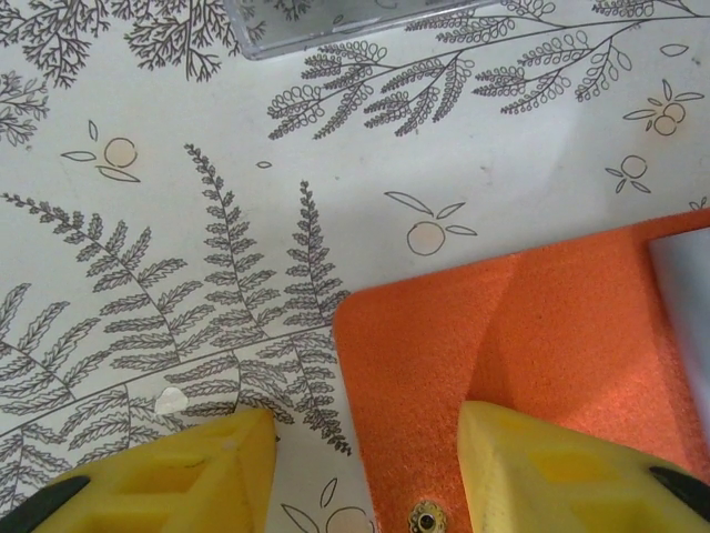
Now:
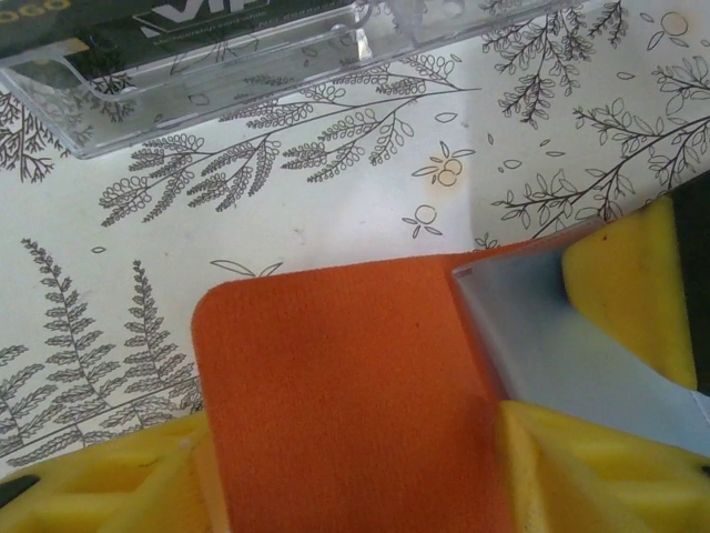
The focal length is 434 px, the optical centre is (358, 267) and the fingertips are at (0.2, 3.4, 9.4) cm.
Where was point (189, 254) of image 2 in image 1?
[361, 181]
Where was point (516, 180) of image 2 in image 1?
out of view
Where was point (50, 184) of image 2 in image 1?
[216, 85]
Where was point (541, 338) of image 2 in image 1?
out of view
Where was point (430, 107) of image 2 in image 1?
[657, 35]
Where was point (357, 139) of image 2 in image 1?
[564, 67]
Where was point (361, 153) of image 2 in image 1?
[566, 85]
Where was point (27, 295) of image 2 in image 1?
[187, 206]
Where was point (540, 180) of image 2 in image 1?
out of view
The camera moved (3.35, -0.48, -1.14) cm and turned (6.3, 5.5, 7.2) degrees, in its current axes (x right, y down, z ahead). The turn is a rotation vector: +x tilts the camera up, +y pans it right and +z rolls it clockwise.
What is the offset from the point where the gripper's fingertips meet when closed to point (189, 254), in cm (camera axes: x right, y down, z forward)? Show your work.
Match in image 1: (361, 181)
Lens distortion: small
Corrected for the turn = (361, 181) rotated by (-6.3, -5.5, -7.2) degrees = (312, 232)
Disparity in x = 312 - 189 = 123 px
Pixels from centre = 312 - 358 = -46 px
Depth = (focal length * move right - pixels from centre * move ahead) / disparity = (434 * 3.35 - (-46) * (-1.14)) / 123 = (1453.9 - 52.44) / 123 = 1401.46 / 123 = 11.4 cm
Right of the camera = (x - centre x) * depth / focal length = (189 - 358) * 11.4 / 434 = -4.4 cm
Down from the camera = (y - centre y) * depth / focal length = (254 - 267) * 11.4 / 434 = -0.3 cm
Offset = (right, down, depth) - fingertips = (-4.4, -0.3, 11.4) - (0.2, 3.4, 9.4) = (-4.6, -3.7, 2.0) cm
Between the fingers? no
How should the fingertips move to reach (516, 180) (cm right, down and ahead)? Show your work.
Match in image 1: out of view, so can't triangulate
Estimated depth ≈ 12.5 cm
Right of the camera = (x - centre x) * depth / focal length = (516 - 358) * 12.5 / 434 = 4.6 cm
Down from the camera = (y - centre y) * depth / focal length = (180 - 267) * 12.5 / 434 = -2.5 cm
Offset = (right, down, depth) - fingertips = (4.6, -2.5, 12.5) - (0.2, 3.4, 9.4) = (4.4, -5.9, 3.1) cm
Between the fingers? no
